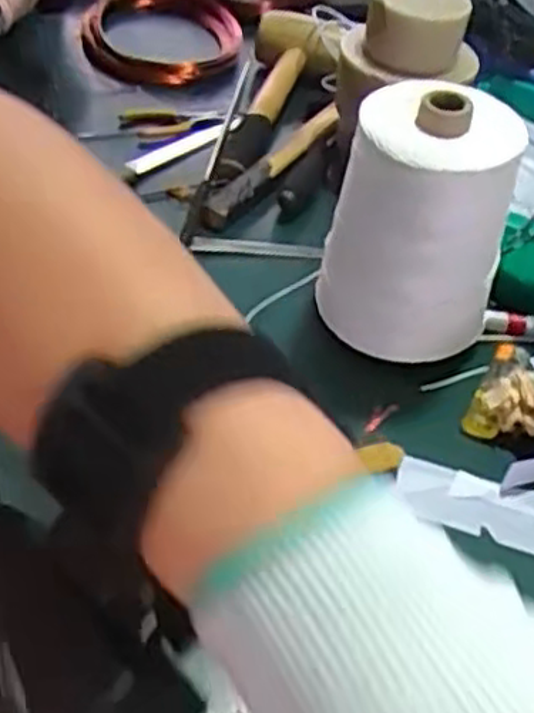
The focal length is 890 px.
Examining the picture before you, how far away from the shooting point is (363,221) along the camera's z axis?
1.900 feet

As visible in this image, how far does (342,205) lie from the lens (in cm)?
59.7

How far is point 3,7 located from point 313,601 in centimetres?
79.9

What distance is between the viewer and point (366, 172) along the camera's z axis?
55.7 cm

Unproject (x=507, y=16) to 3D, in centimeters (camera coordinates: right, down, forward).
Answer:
(21.0, -29.7, 78.3)

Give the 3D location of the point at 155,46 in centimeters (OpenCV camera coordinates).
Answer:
(-12.7, -35.5, 100.7)

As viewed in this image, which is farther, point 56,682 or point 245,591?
point 56,682

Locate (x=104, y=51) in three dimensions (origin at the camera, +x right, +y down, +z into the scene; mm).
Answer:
(-168, -315, 908)

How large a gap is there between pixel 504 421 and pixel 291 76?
1.575ft

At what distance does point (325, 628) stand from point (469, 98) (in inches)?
17.69

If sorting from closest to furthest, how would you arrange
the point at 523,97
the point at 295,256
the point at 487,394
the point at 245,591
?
the point at 245,591, the point at 487,394, the point at 295,256, the point at 523,97

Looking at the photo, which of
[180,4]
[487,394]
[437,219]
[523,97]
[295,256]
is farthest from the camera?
[180,4]

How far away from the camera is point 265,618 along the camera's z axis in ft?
0.52

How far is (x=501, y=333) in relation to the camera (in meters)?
0.66

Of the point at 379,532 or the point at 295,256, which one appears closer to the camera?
the point at 379,532

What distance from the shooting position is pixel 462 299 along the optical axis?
0.57 meters

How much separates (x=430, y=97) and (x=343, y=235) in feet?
0.37

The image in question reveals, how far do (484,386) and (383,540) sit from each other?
45.1cm

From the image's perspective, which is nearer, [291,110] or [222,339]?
[222,339]

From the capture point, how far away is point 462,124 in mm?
534

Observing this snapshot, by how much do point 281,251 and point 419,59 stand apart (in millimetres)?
192

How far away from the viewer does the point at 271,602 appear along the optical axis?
159mm

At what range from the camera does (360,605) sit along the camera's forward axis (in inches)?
6.24
